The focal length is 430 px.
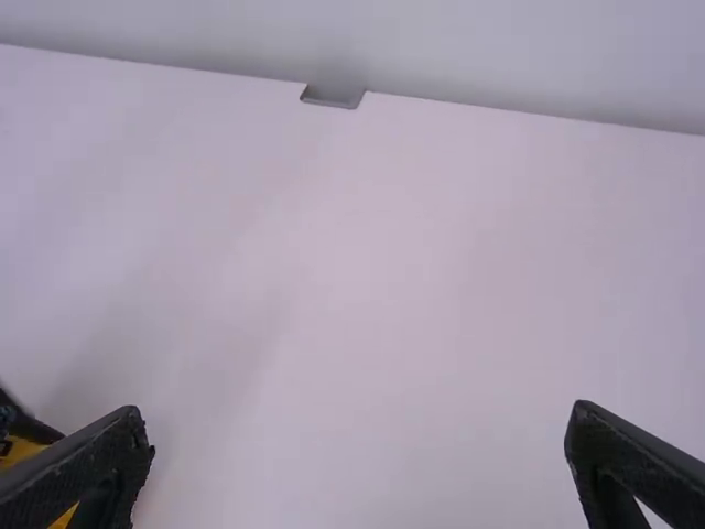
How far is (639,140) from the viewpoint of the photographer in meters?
0.381

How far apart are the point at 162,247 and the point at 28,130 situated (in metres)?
0.259

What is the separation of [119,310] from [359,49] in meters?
0.338

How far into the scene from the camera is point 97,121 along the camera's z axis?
0.467m

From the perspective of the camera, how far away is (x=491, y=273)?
32.3 cm

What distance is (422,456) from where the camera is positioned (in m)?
0.260

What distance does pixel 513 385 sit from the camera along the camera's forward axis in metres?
0.278

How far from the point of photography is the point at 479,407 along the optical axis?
273mm

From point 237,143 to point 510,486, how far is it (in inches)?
14.52

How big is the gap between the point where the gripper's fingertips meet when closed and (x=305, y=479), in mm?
191

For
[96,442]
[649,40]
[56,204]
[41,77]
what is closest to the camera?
[96,442]

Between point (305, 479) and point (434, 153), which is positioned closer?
point (305, 479)

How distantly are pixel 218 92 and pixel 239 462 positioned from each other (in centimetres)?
38.5

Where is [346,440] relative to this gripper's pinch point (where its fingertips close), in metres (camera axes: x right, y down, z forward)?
(-0.005, 0.072, 0.175)

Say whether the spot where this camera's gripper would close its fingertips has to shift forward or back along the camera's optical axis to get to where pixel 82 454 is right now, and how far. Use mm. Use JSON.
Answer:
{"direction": "back", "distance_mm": 21}

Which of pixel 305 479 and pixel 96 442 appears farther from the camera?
pixel 305 479

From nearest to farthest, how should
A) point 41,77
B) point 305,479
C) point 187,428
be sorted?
point 305,479 < point 187,428 < point 41,77

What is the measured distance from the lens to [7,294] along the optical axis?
35.3 cm

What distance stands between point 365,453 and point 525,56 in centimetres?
36.8

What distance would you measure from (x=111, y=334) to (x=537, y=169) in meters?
0.372

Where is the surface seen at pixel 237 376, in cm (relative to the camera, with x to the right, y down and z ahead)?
(-8.1, 7.4, 29.8)

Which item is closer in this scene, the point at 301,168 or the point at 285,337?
the point at 285,337

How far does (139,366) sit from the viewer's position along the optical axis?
308 mm

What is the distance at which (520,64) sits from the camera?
1.320 feet

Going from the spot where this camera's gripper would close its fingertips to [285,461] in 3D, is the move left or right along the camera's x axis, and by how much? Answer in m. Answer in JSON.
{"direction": "left", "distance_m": 0.043}

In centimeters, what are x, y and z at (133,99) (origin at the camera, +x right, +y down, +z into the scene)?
(-24.8, -19.1, 48.2)

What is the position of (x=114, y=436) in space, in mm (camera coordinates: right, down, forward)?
(-47, 33, 83)
